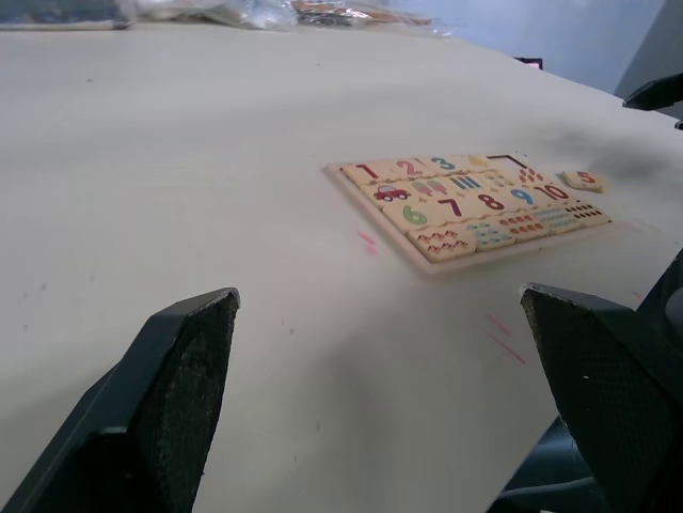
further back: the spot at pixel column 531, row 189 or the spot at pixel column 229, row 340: the spot at pixel column 531, row 189
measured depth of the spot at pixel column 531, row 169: 37 cm
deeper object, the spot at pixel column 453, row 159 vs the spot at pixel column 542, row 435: the spot at pixel column 453, row 159
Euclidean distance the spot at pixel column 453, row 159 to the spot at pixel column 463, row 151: 4 cm
